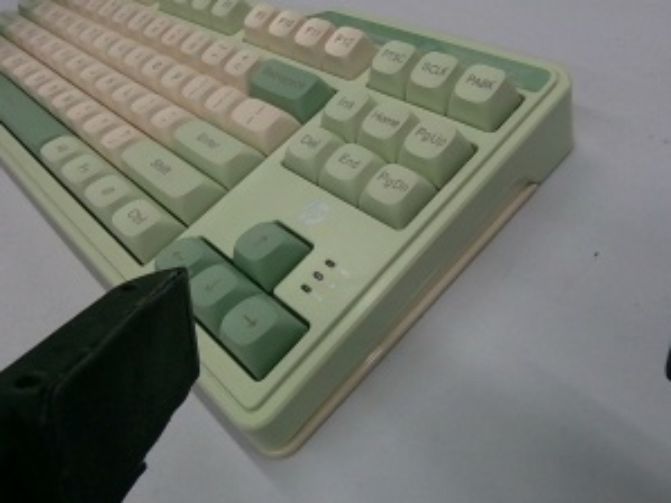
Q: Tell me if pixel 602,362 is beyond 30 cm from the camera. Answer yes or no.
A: No.
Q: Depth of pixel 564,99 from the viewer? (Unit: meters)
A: 0.16 m.
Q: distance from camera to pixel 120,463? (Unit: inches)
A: 3 in.
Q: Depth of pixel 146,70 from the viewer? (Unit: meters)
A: 0.23 m.
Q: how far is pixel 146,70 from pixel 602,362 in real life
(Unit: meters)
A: 0.22 m.
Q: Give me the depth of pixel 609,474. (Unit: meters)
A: 0.11 m.
